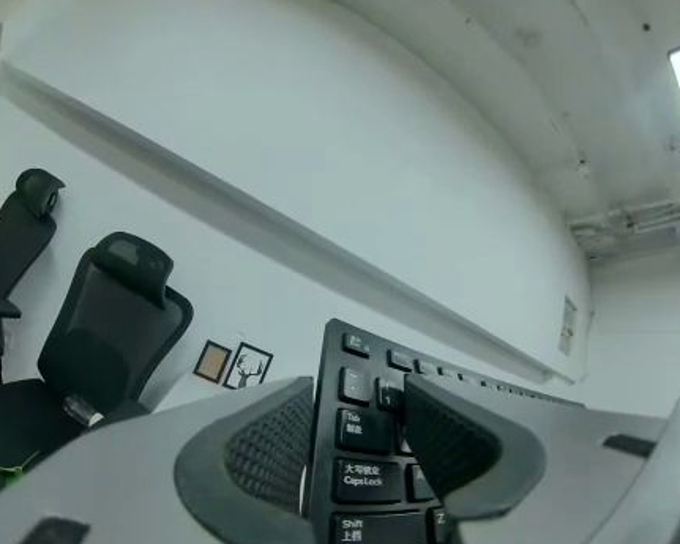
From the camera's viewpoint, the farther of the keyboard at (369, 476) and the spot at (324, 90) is the spot at (324, 90).
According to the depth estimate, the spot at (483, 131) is 101.0 cm from the camera.
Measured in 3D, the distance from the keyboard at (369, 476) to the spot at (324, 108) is 91.4 cm.
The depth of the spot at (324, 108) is 72.0 cm.
